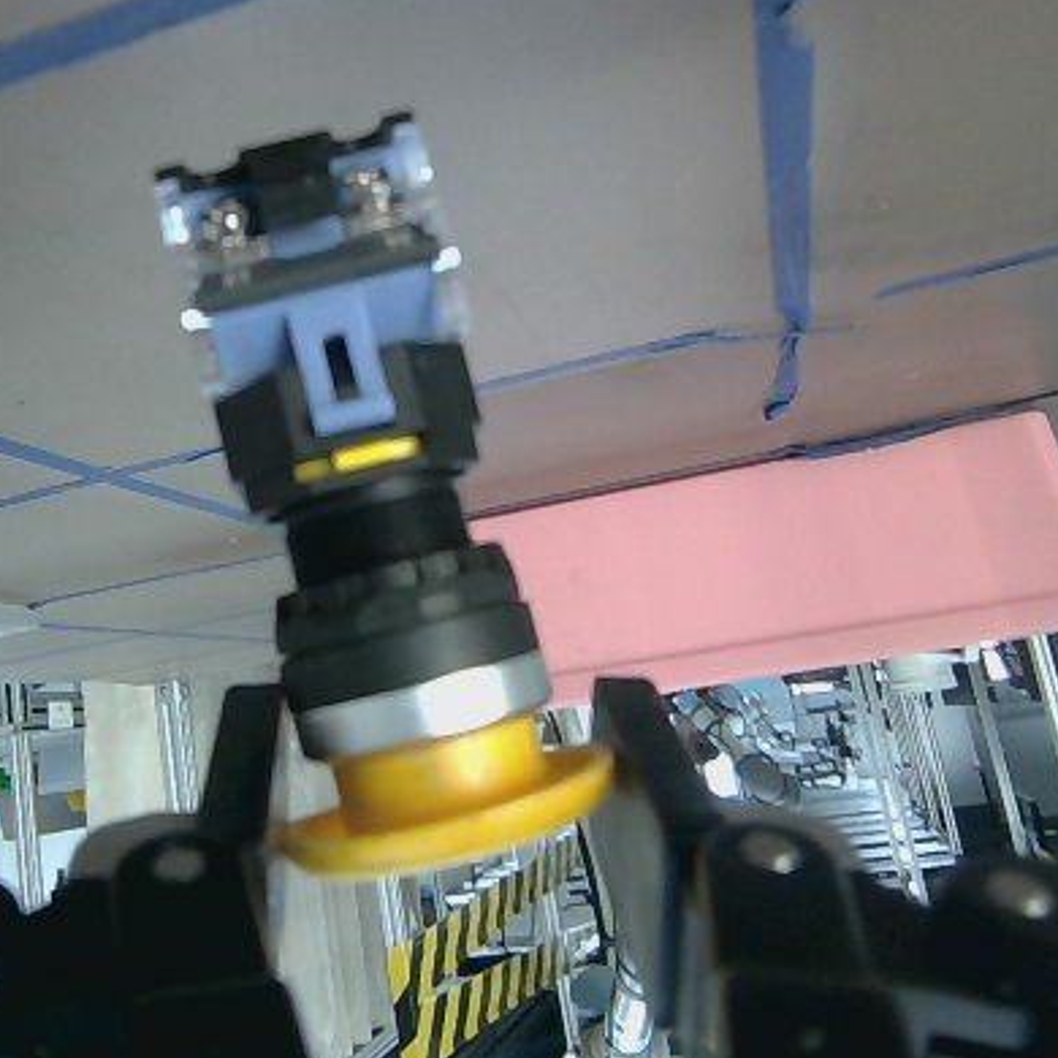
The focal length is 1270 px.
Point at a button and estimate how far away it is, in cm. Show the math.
Position in the image: (343, 508)
Edge pixels: (294, 136), (456, 865)
Span in pixels = sqrt((456 - 294)^2 + (865 - 136)^2) = 747 px
Real span ≈ 7.4 cm
Distance = focal length * real span / span in pixels = 1270 * 7.4 / 747 = 12.6 cm
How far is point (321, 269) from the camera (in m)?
0.126
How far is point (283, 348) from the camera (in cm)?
12.9
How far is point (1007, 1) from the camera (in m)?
0.218
